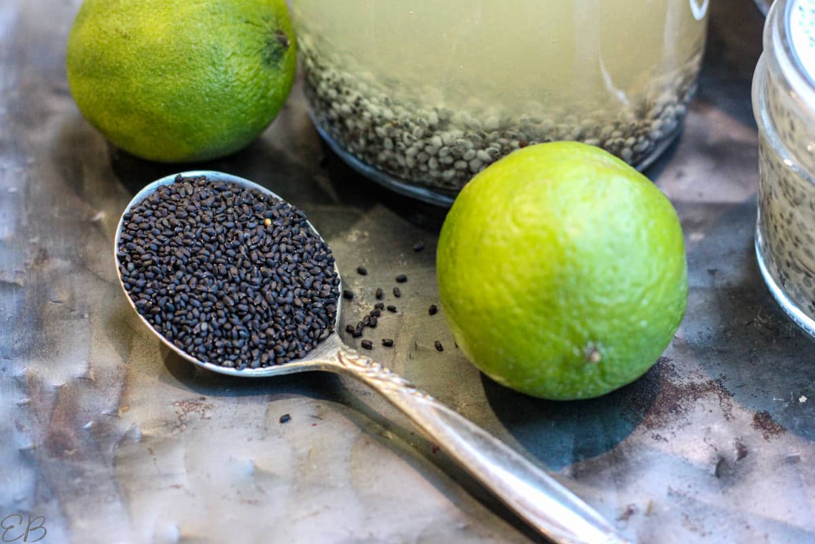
pixel (411,154) vs pixel (547,350) depth delta	2.0 inches
true distance the lime at (562,272) to pixel (187,35)	4.2 inches
camera-to-lime at (562,272) distance	9.6 inches
pixel (187,35) z distance from camera	11.5 inches
pixel (98,453) distance from lens	10.5 inches
distance pixel (411,154) to pixel (98,453)	3.8 inches
